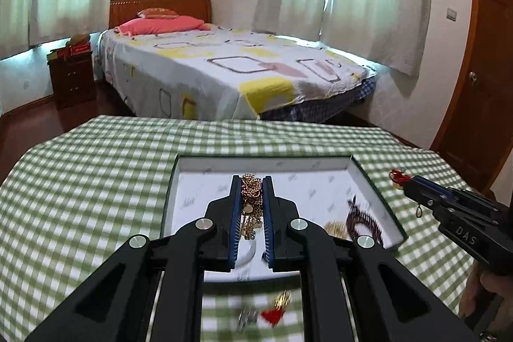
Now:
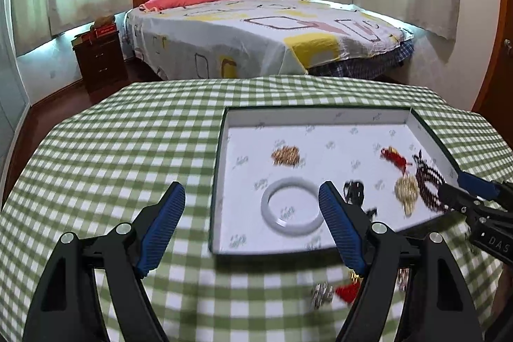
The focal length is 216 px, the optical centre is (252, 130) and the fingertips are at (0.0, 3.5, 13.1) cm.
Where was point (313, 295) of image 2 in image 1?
[241, 316]
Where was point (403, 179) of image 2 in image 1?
[330, 225]
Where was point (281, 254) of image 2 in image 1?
[215, 283]
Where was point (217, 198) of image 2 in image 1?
[164, 234]
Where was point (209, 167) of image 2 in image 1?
[161, 207]
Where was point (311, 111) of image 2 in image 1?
[254, 161]
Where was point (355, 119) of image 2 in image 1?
[295, 167]
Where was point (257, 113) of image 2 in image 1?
[205, 161]
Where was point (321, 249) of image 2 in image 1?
[250, 280]
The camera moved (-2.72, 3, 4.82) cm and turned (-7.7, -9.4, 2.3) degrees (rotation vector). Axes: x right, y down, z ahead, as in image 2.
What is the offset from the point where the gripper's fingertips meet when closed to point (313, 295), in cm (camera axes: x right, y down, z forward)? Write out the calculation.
In image 1: (241, 316)
Lens distortion: too large to triangulate
Estimated depth ≈ 14.0 cm
Right of the camera ≈ 5.2 cm
Down from the camera ≈ 14.3 cm
Offset = (right, down, depth) - fingertips = (5.2, 14.3, 14.0) - (0.0, 3.5, 13.1) = (5.2, 10.8, 0.9) cm
Between the fingers? no
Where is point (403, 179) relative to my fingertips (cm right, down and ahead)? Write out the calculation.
In image 1: (330, 225)
Lens distortion: too large to triangulate
Estimated depth ≈ 21.0 cm
Right of the camera ≈ 18.3 cm
Down from the camera ≈ 6.0 cm
Offset = (right, down, depth) - fingertips = (18.3, 6.0, 21.0) - (0.0, 3.5, 13.1) = (18.3, 2.5, 7.9) cm
Between the fingers? no
